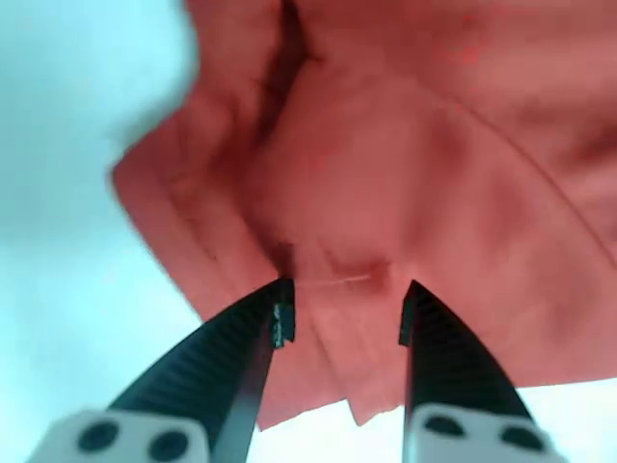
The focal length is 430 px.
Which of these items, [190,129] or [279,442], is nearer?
[190,129]

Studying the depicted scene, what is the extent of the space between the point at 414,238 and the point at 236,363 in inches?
3.00

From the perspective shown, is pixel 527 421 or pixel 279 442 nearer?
pixel 527 421

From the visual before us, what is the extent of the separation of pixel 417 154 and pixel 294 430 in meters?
0.119

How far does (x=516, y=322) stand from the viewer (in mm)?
156

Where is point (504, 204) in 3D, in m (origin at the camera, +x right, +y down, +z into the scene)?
(0.060, -0.009, 0.142)

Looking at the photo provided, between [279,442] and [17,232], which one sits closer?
[17,232]

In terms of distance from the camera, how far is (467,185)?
0.461 feet

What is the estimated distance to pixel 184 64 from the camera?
0.396 feet

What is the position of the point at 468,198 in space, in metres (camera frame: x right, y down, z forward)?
(0.048, -0.011, 0.142)

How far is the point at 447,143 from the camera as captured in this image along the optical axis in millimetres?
137

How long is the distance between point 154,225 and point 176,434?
0.082 metres

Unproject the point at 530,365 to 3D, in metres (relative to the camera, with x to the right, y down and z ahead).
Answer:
(0.078, 0.049, 0.161)

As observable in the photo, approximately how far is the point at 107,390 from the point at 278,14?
14.6cm

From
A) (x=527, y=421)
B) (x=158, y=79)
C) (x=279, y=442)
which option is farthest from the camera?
(x=279, y=442)

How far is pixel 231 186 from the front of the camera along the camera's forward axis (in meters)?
0.139

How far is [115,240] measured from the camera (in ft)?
0.464

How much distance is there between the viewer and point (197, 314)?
0.152 m

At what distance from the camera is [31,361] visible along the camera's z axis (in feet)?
0.526

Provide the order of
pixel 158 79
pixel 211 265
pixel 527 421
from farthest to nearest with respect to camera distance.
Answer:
pixel 211 265, pixel 158 79, pixel 527 421

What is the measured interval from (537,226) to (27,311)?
176 mm

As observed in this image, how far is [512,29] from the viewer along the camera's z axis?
12.1 cm

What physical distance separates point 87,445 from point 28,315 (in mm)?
106
